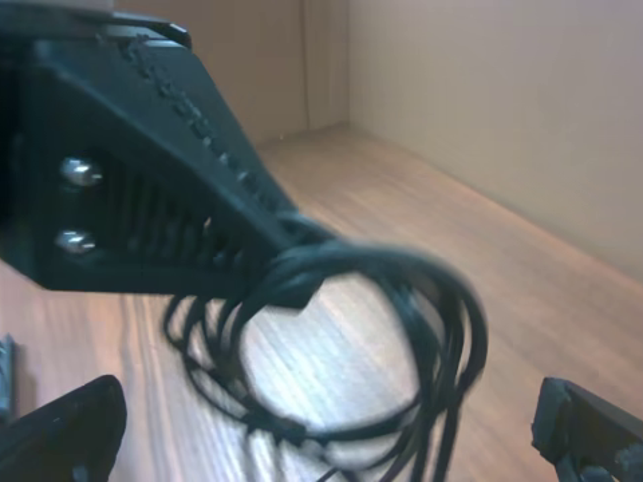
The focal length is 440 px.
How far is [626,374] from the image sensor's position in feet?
1.513

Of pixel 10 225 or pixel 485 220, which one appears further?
pixel 485 220

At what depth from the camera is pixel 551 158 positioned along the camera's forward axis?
0.646 meters

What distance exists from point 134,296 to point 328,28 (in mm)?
693

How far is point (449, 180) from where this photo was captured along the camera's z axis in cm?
83.4

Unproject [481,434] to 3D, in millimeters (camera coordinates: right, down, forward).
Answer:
(157, 190, 418)

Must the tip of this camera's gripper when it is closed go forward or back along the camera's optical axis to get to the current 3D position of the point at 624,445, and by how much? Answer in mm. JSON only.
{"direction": "back", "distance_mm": 28}

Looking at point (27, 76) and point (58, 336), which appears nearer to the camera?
point (27, 76)

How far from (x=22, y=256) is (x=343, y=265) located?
85 mm

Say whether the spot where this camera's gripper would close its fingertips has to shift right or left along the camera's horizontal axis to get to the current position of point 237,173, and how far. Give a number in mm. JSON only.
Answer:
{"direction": "left", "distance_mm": 24}

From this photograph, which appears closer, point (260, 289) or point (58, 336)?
point (260, 289)

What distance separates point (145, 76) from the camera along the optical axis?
11.0 centimetres

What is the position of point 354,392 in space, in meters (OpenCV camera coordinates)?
(0.036, 0.163, 0.464)

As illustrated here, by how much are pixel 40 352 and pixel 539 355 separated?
59.2 cm

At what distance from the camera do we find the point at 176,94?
0.373ft

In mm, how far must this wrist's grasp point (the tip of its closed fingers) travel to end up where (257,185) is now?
56

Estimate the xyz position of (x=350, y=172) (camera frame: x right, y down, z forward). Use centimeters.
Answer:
(6.0, -14.0, 87.9)

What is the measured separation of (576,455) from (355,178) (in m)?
0.793

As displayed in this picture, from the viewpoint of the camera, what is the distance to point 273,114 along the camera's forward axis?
98.4cm

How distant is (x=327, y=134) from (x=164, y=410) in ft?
2.445

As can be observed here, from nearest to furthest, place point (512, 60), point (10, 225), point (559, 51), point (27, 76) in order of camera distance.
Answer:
point (27, 76)
point (10, 225)
point (559, 51)
point (512, 60)

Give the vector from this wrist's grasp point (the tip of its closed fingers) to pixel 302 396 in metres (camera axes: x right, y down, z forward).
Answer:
(-0.023, 0.132, 0.369)

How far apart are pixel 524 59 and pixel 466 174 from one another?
23.1 cm

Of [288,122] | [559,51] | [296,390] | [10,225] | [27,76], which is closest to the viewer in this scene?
[27,76]

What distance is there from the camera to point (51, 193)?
0.350 ft

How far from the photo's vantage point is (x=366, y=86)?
0.985 meters

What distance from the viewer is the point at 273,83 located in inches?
37.40
